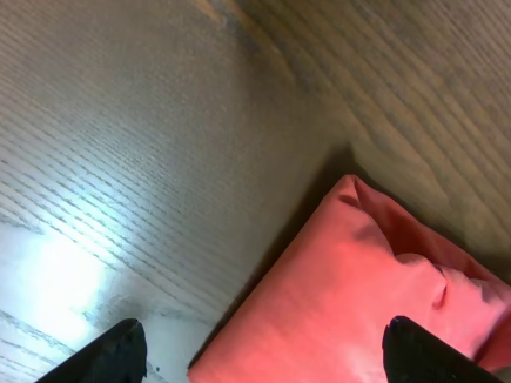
Tell me the along-axis distance from the gripper's tips to the coral fabric at (369, 268). Measure in meters. Roughly is fine.
Roughly 0.13 m ahead of the tips.
left or right of the jaws: the coral fabric at (369, 268)
From what I can see, right.
